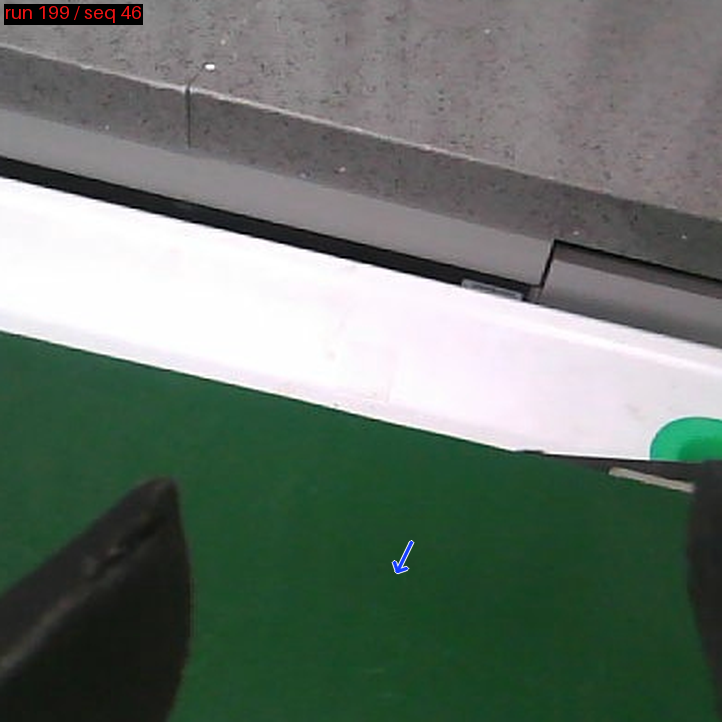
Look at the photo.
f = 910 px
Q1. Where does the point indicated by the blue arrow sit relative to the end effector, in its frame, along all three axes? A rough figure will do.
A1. left 16mm, down 141mm, forward 176mm

